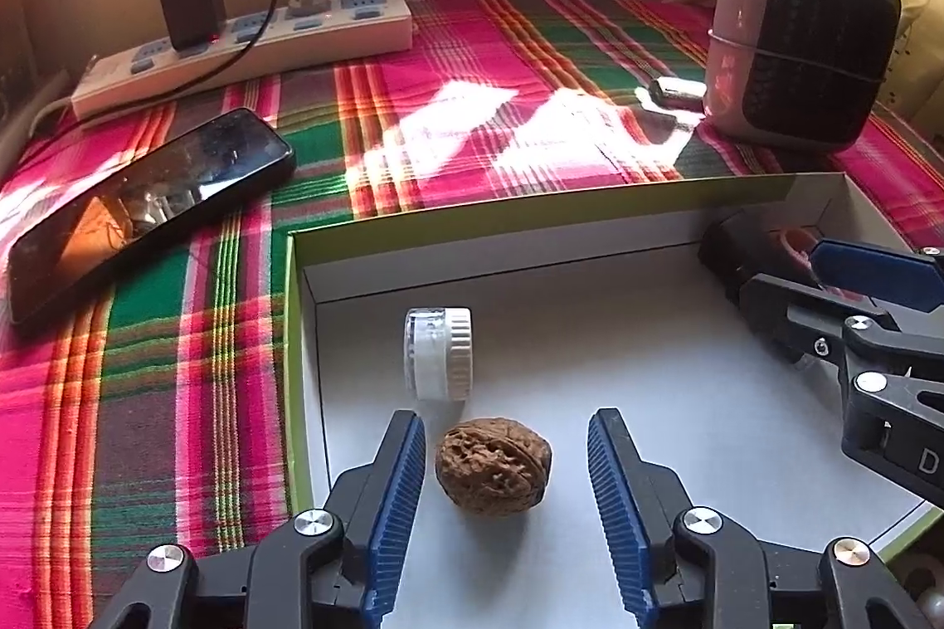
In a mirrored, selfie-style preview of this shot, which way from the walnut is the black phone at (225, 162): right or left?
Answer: Right
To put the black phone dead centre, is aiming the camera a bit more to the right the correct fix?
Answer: No
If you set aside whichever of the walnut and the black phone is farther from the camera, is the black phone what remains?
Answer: No
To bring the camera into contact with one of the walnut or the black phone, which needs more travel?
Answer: The black phone
